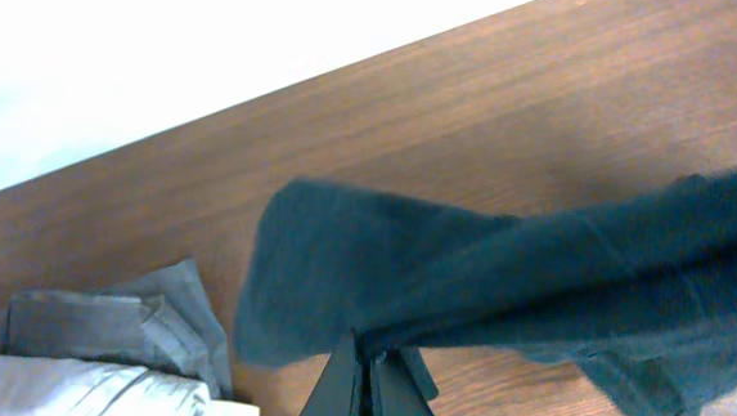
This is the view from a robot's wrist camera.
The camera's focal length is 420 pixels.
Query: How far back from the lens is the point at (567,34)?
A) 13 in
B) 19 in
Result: B
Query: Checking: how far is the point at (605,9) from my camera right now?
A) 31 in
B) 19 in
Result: B
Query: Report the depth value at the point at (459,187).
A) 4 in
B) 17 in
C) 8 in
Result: B
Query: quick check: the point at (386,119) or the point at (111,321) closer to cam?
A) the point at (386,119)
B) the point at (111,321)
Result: B
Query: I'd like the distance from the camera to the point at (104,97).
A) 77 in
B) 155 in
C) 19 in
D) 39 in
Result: C
